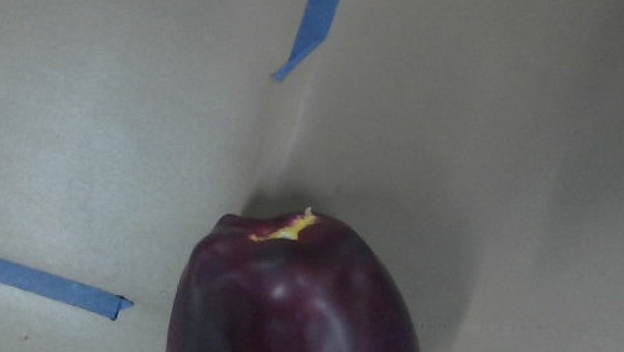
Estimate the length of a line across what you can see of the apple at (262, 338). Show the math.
True size ~ 7.6 cm
Edge pixels: (167, 338), (417, 338)
Size in pixels = 417 - 167 = 250 px
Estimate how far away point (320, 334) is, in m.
0.15
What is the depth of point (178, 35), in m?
0.20
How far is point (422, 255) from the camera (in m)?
0.21
